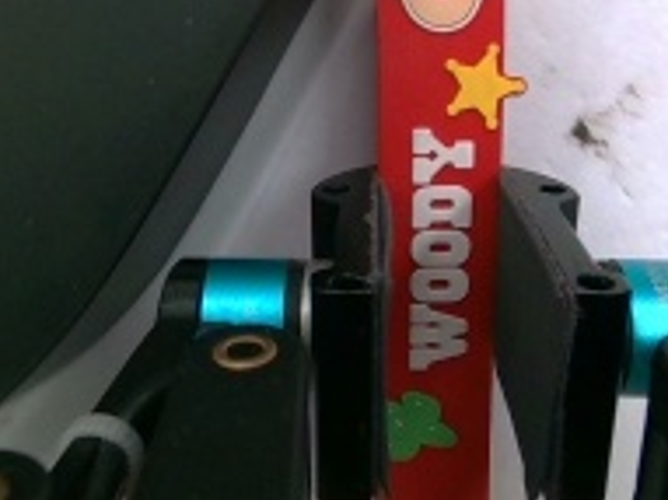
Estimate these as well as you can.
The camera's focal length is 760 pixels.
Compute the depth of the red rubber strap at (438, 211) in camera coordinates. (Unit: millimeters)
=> ~85 millimeters
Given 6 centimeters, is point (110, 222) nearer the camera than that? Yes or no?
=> no
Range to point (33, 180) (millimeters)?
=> ~120 millimeters
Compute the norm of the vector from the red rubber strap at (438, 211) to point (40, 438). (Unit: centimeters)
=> ~7.9 centimeters
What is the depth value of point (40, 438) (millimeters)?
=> ~125 millimeters
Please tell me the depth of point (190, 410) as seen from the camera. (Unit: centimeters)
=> ~6.5 centimeters
